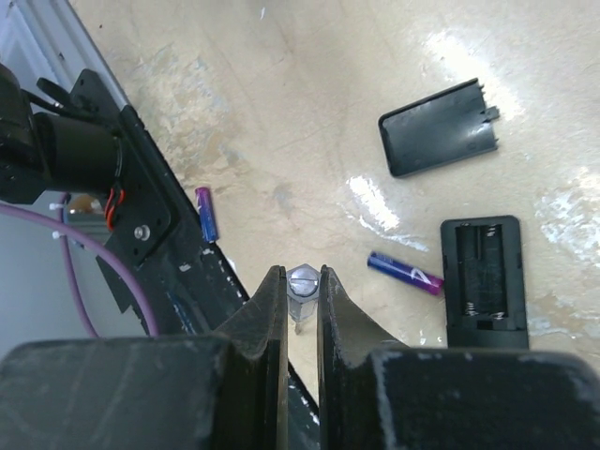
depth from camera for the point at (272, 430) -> Approximately 80 mm.
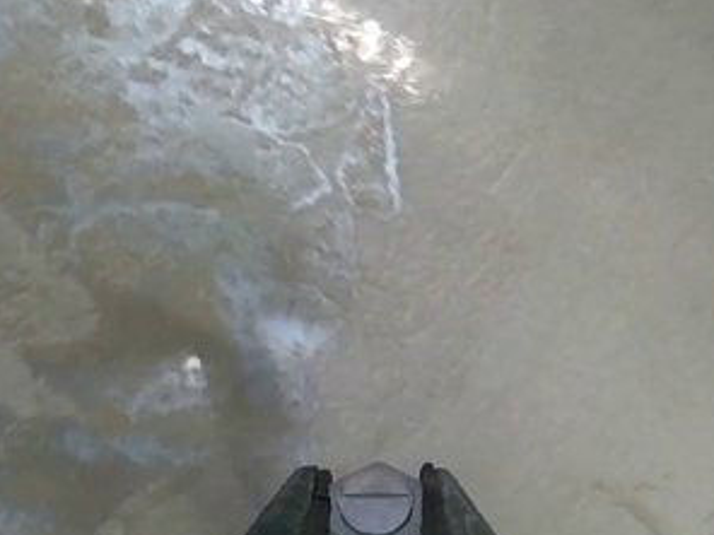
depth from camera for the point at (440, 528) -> Approximately 112 mm.
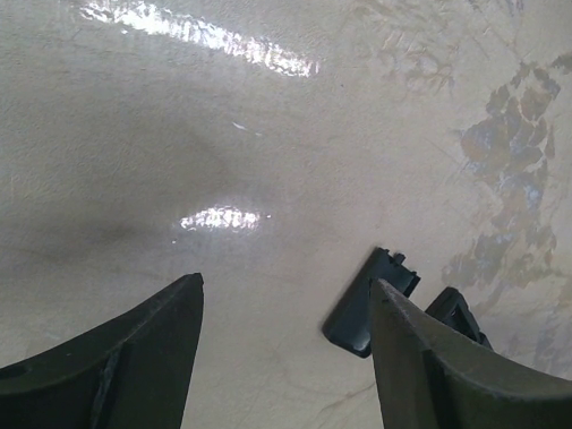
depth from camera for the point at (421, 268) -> Approximately 258 mm.
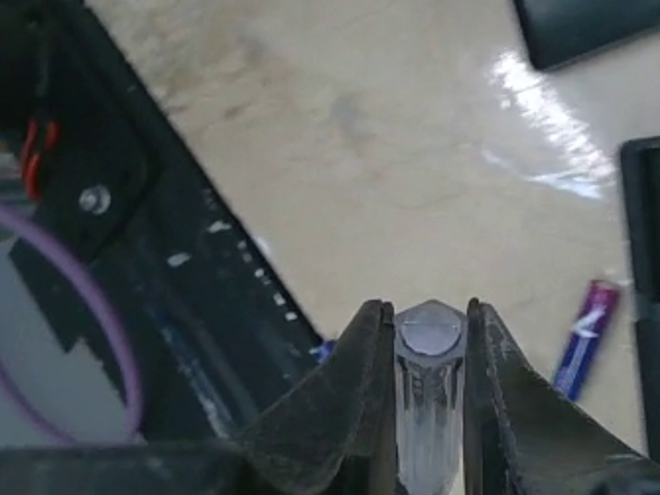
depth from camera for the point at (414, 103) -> Approximately 280 mm.
